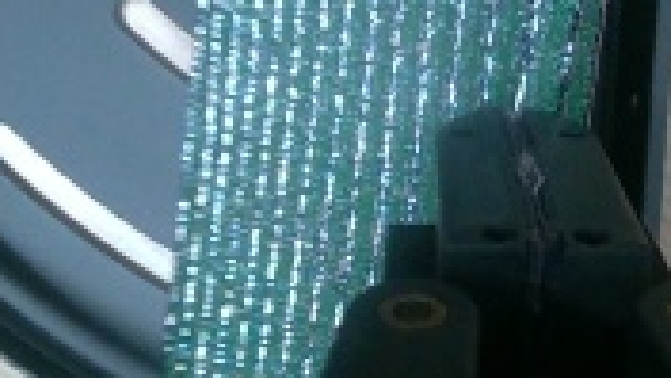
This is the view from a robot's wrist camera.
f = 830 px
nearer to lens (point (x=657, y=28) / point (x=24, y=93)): Point (x=657, y=28)
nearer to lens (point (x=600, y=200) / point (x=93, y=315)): Point (x=600, y=200)
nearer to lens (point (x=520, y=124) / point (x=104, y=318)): Point (x=520, y=124)
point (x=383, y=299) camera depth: 3.0 inches
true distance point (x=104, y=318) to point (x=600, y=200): 5.1 inches
